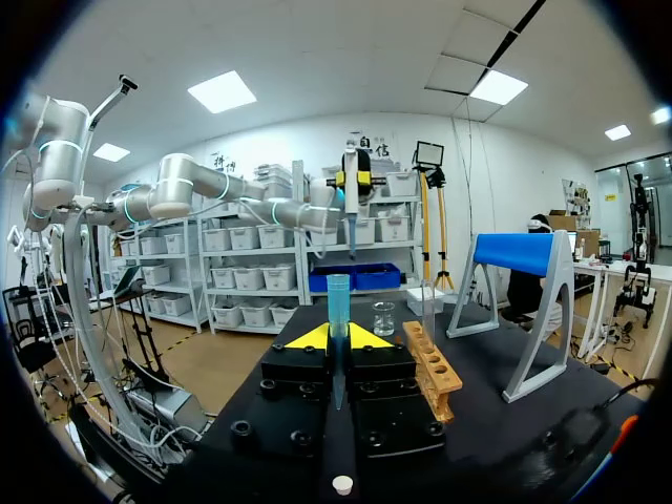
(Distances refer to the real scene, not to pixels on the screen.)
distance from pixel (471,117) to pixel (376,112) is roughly 141 centimetres
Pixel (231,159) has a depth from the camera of 262 centimetres.
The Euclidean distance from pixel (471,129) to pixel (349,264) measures 257 centimetres.
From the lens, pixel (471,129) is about 243 centimetres away.
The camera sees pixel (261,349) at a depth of 189 centimetres.
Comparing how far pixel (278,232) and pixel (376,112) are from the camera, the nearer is pixel (278,232).
